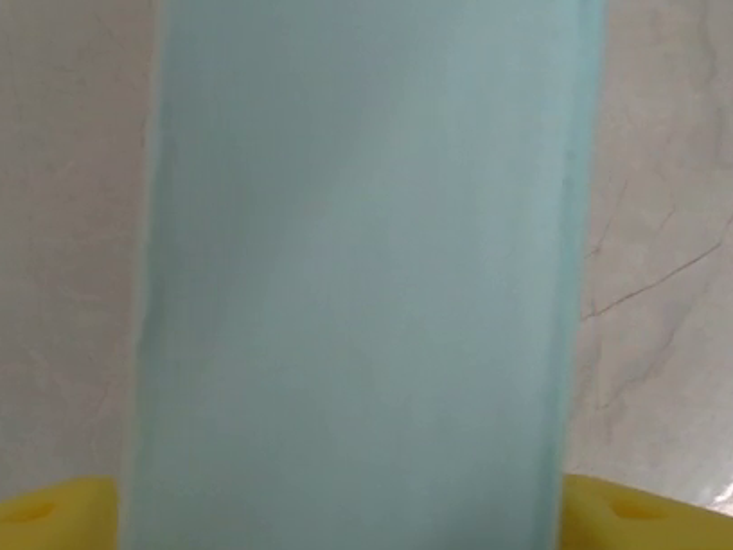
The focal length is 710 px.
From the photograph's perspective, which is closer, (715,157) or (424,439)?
(424,439)

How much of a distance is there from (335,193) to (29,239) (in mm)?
139

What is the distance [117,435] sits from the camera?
0.178m

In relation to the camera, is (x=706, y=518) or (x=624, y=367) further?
(x=624, y=367)

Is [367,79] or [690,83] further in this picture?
[690,83]

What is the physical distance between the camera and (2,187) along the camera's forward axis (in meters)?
0.177

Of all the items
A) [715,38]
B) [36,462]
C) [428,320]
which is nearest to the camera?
[428,320]

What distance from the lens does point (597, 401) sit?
165 millimetres

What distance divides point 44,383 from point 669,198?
159 mm

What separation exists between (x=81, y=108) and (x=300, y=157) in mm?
127

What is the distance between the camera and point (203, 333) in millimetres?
70

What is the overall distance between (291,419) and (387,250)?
0.73 inches

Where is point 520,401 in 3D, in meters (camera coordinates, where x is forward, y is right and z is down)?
(0.066, 0.014, 0.012)

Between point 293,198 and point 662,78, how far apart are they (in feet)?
0.400

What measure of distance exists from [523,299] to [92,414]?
145 mm

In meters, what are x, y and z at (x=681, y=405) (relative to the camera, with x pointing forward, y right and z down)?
(0.163, 0.070, 0.029)

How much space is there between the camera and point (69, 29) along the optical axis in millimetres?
172

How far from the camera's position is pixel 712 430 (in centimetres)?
16.3

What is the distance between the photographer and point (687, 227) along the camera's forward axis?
0.160 metres

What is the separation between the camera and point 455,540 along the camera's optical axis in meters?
0.066

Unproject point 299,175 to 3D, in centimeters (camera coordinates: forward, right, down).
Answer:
(6.8, -0.7, -1.0)

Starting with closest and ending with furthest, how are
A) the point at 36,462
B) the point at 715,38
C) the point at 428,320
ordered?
the point at 428,320
the point at 715,38
the point at 36,462

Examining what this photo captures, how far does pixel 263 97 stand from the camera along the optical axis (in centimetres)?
7.2
